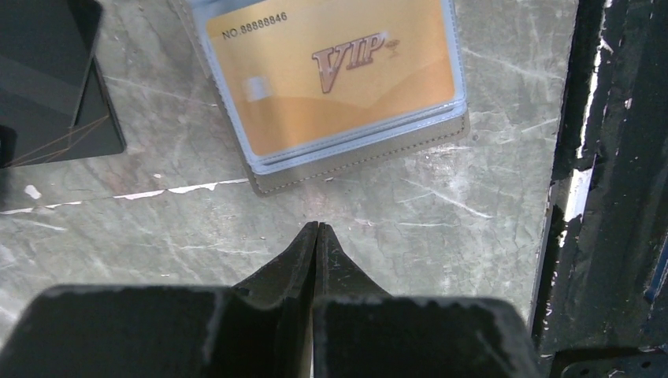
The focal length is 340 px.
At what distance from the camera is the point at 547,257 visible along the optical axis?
19.4 centimetres

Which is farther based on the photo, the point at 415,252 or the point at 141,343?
the point at 415,252

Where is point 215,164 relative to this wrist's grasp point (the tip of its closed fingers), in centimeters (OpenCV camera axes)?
(-5.0, -3.0, 1.2)

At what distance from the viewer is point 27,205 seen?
165 mm

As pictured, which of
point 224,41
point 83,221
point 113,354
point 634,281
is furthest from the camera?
point 634,281

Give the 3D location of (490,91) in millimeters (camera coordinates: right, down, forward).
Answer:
(71, -45, 153)

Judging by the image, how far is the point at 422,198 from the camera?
0.174 meters

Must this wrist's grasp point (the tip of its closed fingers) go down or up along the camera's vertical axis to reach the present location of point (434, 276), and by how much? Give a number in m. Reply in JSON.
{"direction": "down", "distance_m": 0.032}

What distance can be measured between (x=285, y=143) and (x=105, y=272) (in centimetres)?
12.9

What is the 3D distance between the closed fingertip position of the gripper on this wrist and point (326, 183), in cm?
2.8

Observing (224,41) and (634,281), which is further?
(634,281)

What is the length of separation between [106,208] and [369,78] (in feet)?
0.464

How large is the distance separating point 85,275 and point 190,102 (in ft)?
0.382

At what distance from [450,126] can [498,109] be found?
2.7 centimetres

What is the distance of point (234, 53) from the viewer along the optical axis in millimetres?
128

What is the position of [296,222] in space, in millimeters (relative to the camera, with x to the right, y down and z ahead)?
(-19, 16, 176)

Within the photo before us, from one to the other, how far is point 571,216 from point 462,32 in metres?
0.117

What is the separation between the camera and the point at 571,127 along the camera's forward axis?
16.2 centimetres

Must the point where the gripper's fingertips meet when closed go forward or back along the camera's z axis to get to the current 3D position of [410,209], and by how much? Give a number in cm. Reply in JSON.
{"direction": "forward", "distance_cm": 2.7}

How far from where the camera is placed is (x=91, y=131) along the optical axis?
0.489 ft

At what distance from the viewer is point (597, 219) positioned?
184 mm

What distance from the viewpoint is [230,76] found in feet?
0.431

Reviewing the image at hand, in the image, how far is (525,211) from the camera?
18.1 cm

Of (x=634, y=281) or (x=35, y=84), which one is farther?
(x=634, y=281)

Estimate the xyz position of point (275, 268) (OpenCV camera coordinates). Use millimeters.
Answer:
(-16, 21, 93)

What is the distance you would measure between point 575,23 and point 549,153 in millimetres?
59

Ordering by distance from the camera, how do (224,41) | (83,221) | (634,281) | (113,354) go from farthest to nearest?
(634,281) > (83,221) > (224,41) > (113,354)
